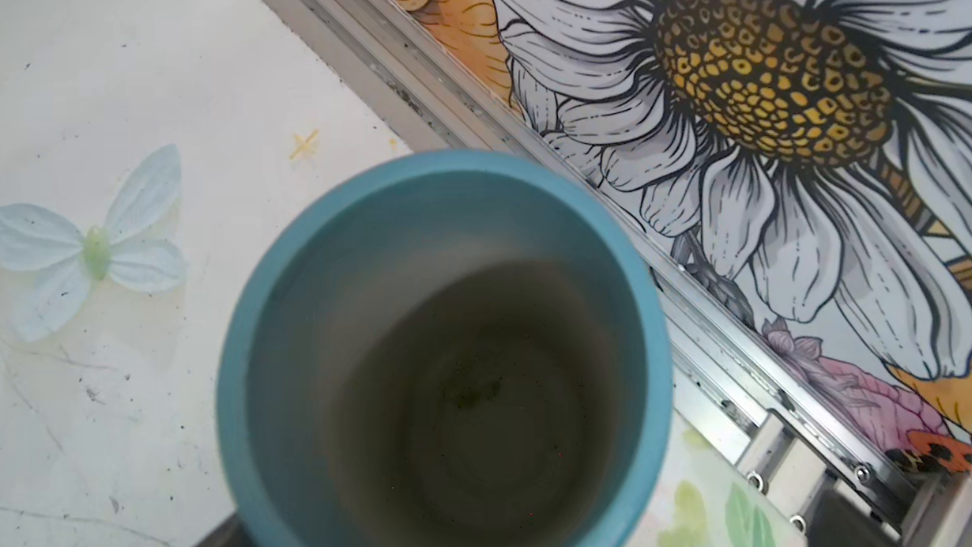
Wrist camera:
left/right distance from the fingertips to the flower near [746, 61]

Right 8.6 cm

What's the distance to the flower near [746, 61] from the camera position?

Approx. 22.0 cm

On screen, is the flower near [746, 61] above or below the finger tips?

Above

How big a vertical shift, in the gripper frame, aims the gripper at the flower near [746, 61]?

Up 4.3 cm

